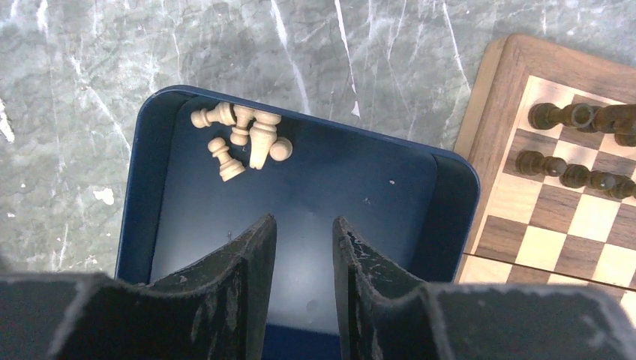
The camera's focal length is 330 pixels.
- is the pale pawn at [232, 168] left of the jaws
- yes
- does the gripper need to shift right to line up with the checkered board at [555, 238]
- yes
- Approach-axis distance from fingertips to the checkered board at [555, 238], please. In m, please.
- About 0.03 m, forward only.
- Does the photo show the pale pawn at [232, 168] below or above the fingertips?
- In the photo, the pale pawn at [232, 168] is above the fingertips.
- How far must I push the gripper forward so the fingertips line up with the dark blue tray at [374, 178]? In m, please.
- Looks like 0.07 m.
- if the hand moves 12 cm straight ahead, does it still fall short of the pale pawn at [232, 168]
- no
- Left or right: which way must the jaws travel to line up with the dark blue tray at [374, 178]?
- I'm going with right.
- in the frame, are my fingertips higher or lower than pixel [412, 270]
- The fingertips are higher in the frame.
